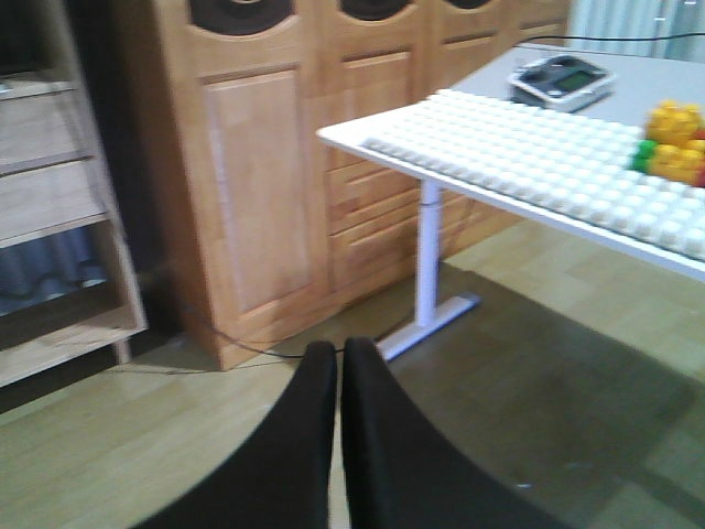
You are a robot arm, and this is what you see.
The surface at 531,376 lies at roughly 141 cm from the camera.
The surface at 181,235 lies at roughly 134 cm from the camera.
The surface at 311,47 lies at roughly 126 cm from the camera.
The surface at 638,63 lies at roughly 110 cm from the camera.
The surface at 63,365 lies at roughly 150 cm from the camera.
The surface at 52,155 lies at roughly 116 cm from the camera.
